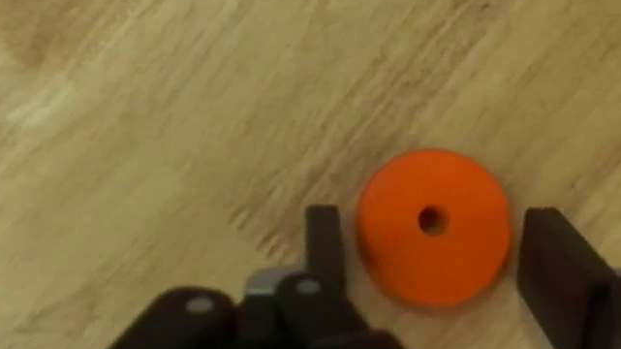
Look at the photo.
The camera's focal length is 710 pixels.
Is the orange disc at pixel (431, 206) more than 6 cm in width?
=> No
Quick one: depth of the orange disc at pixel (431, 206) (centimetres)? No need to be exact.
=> Around 17 cm
